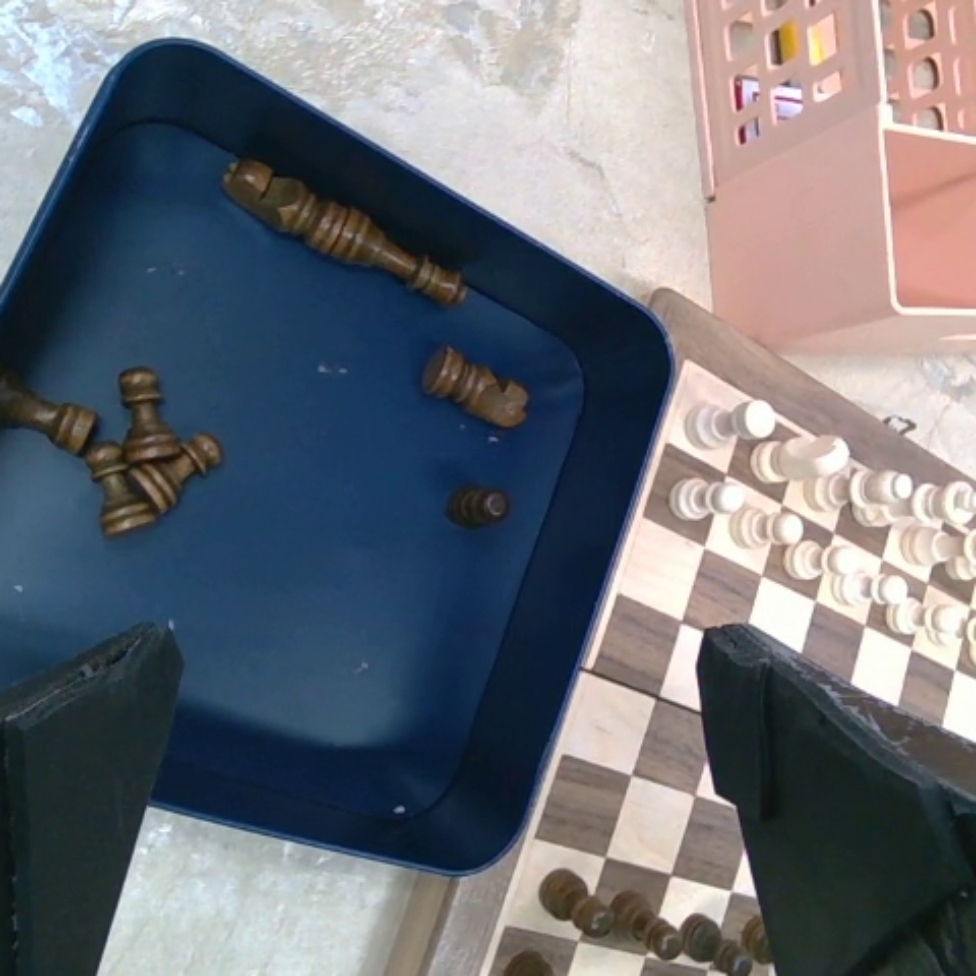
1. Does the dark pawn @ (574, 905) lie on the left-hand or right-hand side of the gripper?
Right.
2. Q: how far are the fingertips from the dark blue tray @ (383, 629)? Round it.
6 inches.
3. With respect to the gripper, is the board @ (635, 824) located on the left or on the right?
Right.
4. Is the board @ (635, 824) still farther away than 4 inches along the line the tool tip is pointing? True or false?
False.
